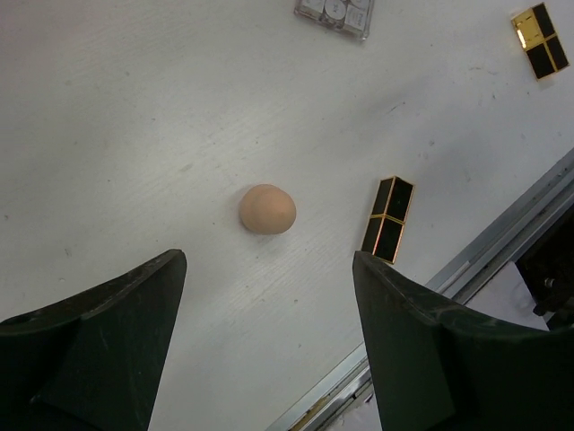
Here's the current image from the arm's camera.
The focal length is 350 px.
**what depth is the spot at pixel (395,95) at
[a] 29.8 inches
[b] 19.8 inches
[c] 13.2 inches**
c

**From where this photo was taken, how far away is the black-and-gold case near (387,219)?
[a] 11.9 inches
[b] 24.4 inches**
a

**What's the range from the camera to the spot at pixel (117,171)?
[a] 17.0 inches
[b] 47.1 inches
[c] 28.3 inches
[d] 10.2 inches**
d

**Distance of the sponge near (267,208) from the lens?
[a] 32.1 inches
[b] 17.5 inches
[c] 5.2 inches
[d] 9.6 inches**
d

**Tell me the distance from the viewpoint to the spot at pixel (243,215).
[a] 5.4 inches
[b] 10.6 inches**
b

